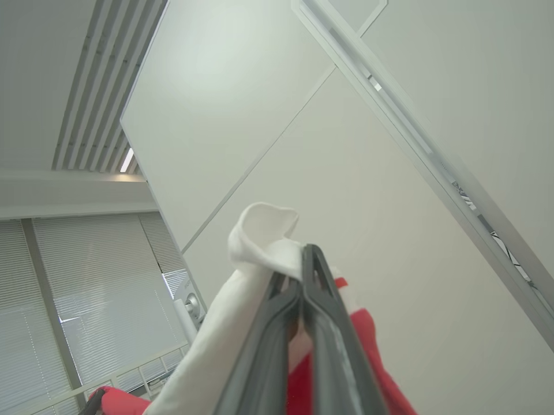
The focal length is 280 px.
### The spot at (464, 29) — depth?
55.0 centimeters

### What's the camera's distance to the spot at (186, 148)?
114.5 centimeters

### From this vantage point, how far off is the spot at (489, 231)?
54.1 centimeters

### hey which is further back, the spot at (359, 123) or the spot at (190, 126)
the spot at (190, 126)

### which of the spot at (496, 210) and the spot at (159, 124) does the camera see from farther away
the spot at (159, 124)

